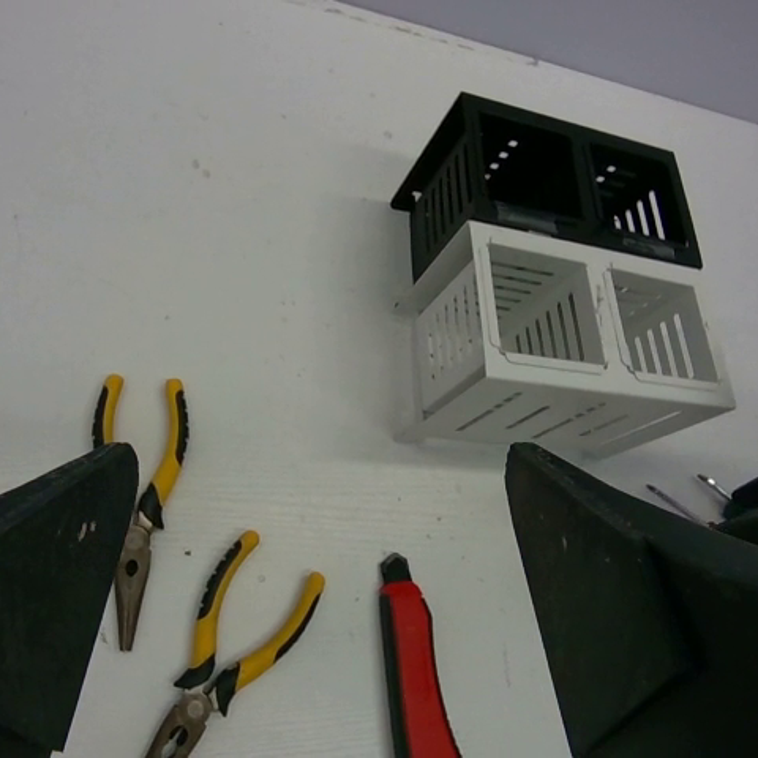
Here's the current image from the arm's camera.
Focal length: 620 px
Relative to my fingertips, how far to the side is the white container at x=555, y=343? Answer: right 14.9 centimeters
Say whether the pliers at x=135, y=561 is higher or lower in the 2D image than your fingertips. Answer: lower
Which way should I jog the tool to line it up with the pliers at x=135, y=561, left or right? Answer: left
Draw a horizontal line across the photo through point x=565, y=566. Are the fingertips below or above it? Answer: above
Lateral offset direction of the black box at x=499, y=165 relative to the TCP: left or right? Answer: right
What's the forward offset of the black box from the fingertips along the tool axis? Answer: 34.2 centimeters
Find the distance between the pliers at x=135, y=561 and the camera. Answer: 36.1 centimeters
